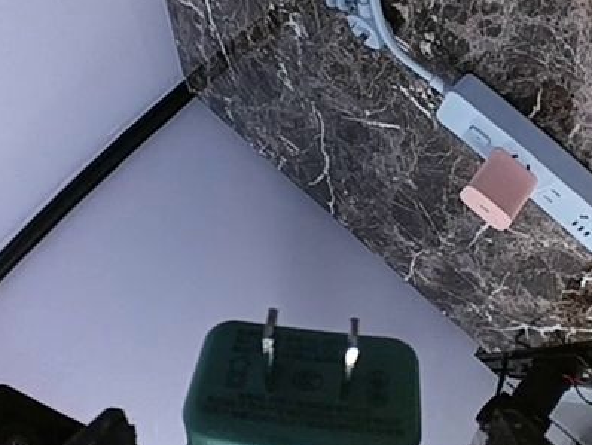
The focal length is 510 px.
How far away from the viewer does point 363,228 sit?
30.78 inches

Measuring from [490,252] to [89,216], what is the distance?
0.69 m

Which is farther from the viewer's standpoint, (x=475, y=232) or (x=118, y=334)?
(x=118, y=334)

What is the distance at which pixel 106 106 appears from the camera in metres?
0.80

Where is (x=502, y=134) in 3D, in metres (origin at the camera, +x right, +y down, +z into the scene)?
(0.146, -0.061, 0.338)

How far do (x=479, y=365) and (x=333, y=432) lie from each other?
33.63 inches

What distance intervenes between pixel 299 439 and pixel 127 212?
0.87 metres

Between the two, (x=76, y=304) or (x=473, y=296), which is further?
(x=76, y=304)

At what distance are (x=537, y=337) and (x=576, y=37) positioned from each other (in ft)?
1.50

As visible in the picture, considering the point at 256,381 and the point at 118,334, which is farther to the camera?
the point at 118,334

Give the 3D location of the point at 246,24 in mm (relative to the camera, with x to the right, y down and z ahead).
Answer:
(-58, -225, 550)

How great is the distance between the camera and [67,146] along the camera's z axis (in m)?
0.79

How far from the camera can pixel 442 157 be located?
46.7cm

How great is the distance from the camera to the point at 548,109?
32.0cm

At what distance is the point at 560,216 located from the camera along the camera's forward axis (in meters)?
0.35

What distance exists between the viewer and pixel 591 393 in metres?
0.59

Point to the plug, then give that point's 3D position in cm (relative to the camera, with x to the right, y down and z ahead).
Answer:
(302, 398), at (0.1, 2.9, 8.2)

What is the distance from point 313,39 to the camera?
1.561 feet
